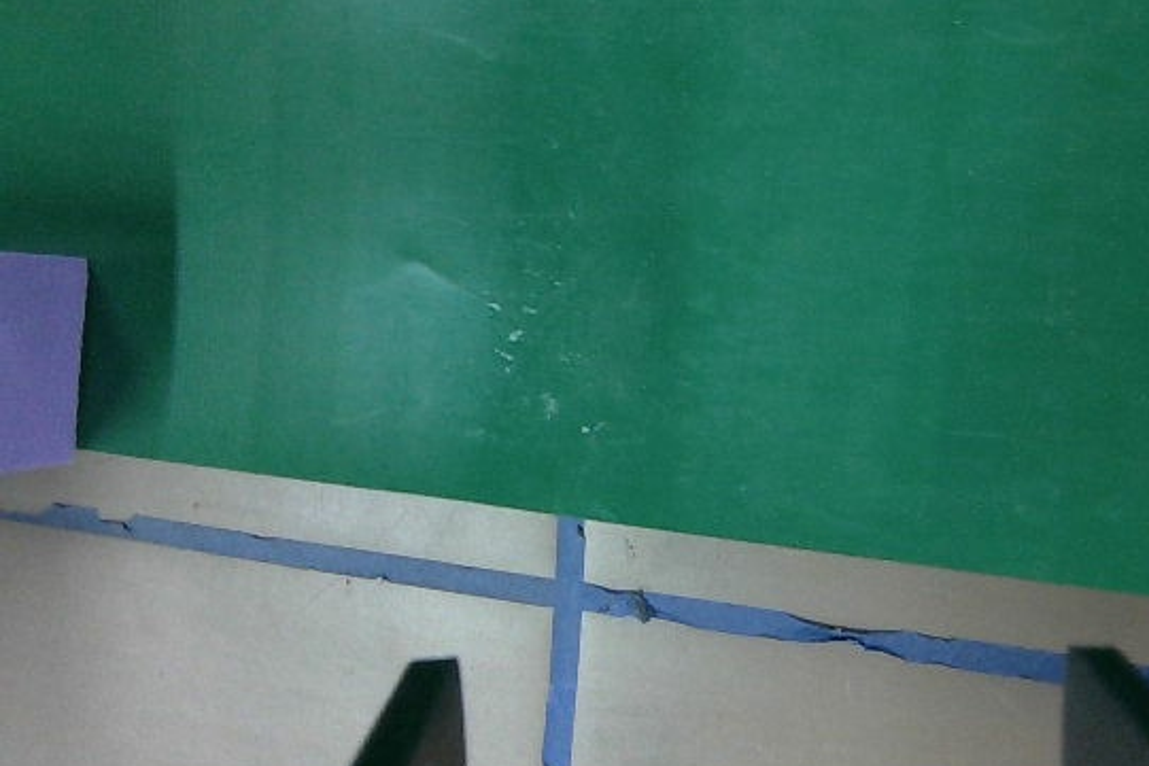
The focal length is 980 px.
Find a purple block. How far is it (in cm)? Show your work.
Pixel: (39, 285)
Endpoints: (43, 255), (43, 465)
Span in the image = 465 - 255 = 210 px
Physical span ≈ 6.0 cm
Depth = focal length · physical span / span in the image = 980 · 6.0 / 210 = 28.0 cm
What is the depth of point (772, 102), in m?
0.235
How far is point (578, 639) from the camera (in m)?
0.332
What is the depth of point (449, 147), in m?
0.255
